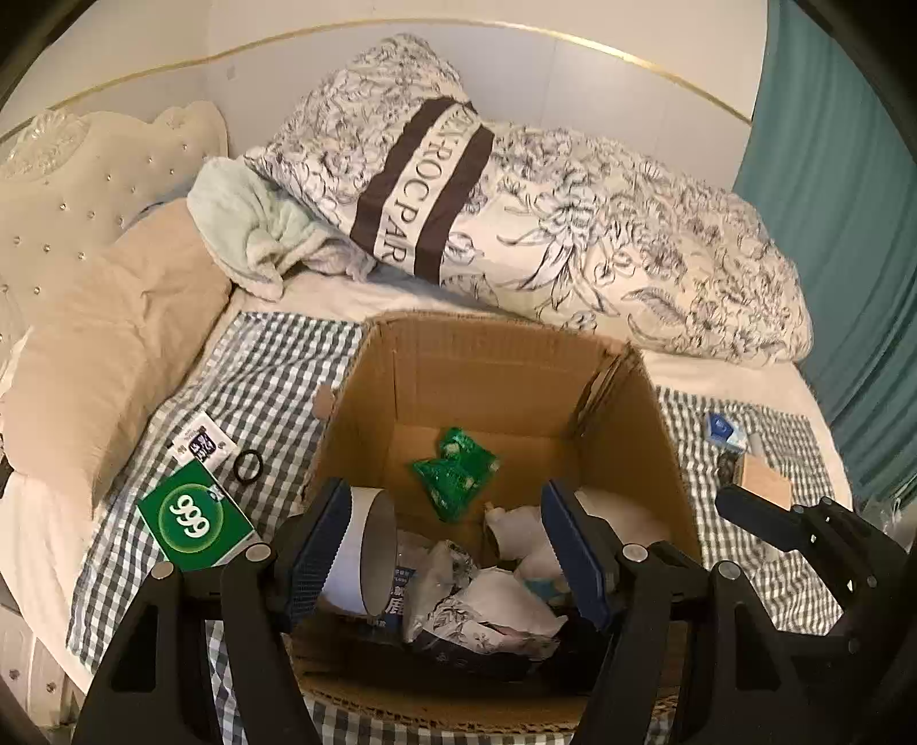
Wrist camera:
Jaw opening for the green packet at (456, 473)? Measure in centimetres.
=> 5.6 centimetres
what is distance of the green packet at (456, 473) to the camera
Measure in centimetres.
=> 31.7 centimetres
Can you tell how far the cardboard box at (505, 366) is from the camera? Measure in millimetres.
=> 304 millimetres
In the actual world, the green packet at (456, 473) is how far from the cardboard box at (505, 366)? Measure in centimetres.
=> 10.6 centimetres
